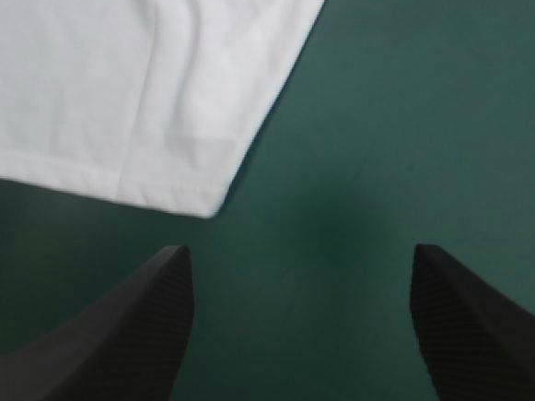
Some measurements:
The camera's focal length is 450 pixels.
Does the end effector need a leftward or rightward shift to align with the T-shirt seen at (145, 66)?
left
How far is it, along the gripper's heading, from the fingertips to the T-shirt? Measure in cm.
~22.8 cm
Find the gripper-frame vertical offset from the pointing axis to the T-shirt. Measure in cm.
1.8 cm up
